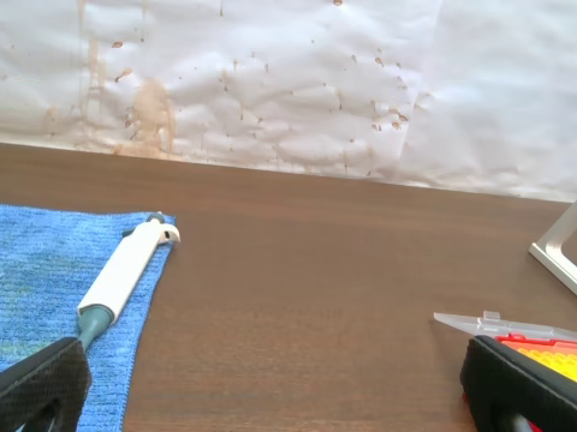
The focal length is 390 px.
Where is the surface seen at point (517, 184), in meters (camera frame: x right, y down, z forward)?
(0.390, -0.054, 0.686)

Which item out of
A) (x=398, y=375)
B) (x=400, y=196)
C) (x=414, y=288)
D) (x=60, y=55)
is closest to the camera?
(x=398, y=375)

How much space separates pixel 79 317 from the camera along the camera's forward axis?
11.35 inches

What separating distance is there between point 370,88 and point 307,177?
16.2cm

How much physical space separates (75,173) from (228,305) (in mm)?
320

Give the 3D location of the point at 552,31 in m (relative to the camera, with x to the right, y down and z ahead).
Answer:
(0.379, -0.266, 0.581)

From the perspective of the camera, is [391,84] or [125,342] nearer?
[125,342]

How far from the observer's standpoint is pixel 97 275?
1.126 ft

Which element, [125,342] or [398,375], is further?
[398,375]

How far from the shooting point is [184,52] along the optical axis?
1.749 ft

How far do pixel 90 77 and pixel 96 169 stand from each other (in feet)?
0.43

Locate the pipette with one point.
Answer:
(120,279)

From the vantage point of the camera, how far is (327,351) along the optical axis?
0.32 meters

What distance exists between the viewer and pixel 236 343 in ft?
1.02

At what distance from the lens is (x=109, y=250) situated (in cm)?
37.7

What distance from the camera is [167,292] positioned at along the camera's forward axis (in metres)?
0.35

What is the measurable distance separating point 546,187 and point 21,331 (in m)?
0.78

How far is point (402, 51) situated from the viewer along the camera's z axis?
566mm
